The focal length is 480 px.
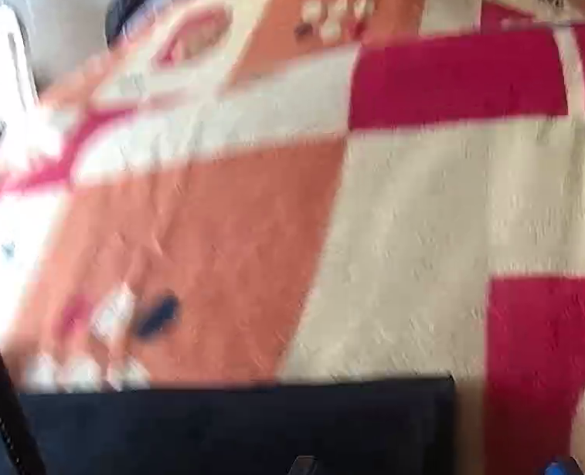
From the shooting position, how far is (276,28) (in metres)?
0.687

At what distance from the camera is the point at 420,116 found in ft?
0.853

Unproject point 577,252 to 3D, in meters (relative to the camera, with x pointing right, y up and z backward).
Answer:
(0.120, -0.002, -0.177)

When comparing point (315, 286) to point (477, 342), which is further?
point (315, 286)

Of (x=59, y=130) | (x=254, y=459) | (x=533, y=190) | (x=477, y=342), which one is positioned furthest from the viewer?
(x=59, y=130)

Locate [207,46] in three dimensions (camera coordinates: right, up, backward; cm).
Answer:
(-15.3, 31.2, -73.0)

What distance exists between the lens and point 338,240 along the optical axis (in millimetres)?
237

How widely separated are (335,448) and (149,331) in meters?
0.143

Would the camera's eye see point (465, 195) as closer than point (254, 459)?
No

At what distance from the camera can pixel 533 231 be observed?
0.194 m

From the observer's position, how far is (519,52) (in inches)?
9.85

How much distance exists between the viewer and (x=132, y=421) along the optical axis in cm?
17.3

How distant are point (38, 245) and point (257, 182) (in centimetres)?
21.4

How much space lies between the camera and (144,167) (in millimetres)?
345

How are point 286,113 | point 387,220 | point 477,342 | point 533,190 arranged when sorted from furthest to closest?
point 286,113, point 387,220, point 533,190, point 477,342

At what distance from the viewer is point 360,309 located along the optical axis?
0.660 feet

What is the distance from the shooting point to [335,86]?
297 millimetres

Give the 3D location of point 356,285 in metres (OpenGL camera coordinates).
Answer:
(0.029, -0.022, -0.213)

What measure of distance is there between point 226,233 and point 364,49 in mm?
156

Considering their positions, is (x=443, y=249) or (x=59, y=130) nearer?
(x=443, y=249)

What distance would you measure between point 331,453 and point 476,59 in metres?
0.239

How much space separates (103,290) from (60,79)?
1690 millimetres

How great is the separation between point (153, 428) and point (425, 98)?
22.1 centimetres
